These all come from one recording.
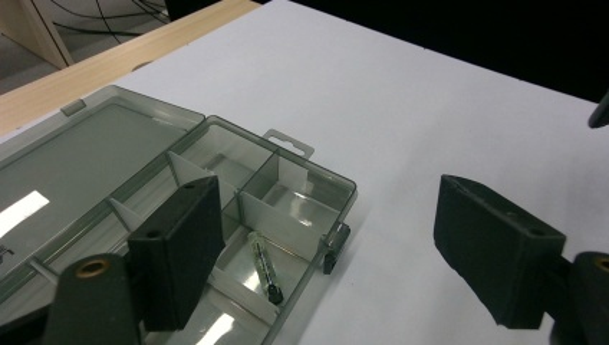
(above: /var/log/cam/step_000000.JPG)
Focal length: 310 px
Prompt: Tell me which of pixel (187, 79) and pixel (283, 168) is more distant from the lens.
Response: pixel (187, 79)

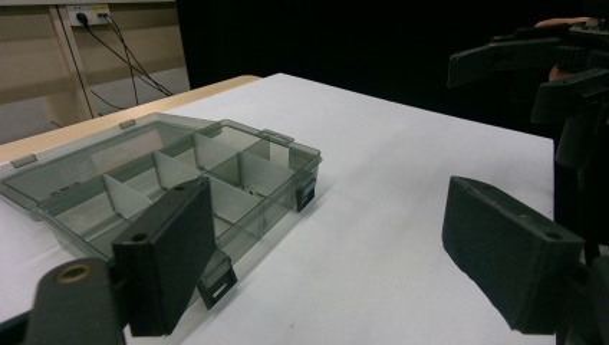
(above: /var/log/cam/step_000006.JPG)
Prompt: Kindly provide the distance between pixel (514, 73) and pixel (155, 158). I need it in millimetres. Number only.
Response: 319

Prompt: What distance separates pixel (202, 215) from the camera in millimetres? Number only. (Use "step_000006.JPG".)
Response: 79

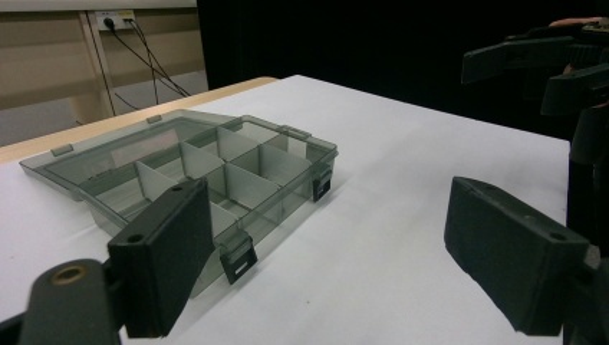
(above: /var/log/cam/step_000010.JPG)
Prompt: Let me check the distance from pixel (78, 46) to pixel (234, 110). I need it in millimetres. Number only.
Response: 1289

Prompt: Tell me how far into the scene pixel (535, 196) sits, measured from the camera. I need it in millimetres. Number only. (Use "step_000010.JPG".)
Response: 335

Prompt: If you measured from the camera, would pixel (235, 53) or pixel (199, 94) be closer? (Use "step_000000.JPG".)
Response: pixel (199, 94)

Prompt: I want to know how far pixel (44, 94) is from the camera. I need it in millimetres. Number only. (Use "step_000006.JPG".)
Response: 1335

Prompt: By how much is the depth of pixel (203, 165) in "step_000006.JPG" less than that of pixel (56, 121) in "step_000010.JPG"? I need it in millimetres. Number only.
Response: 1088

